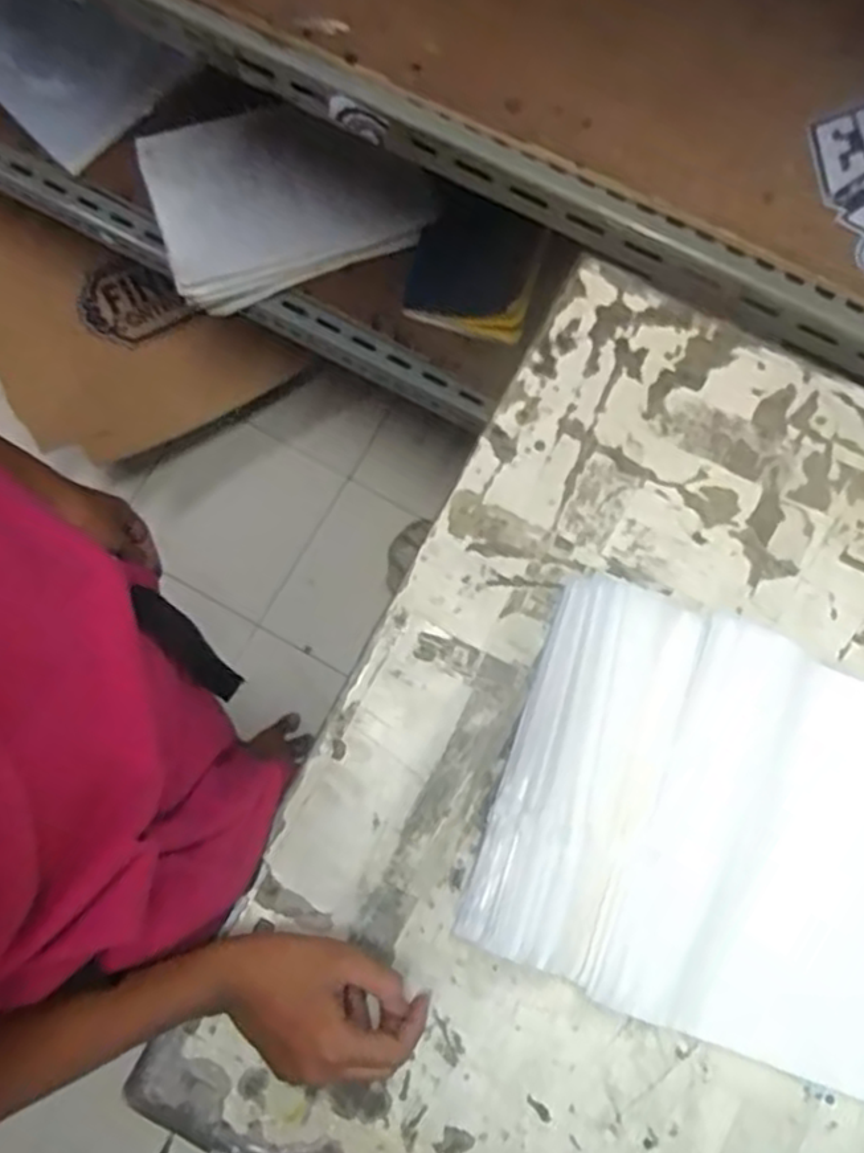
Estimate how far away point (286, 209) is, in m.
1.08
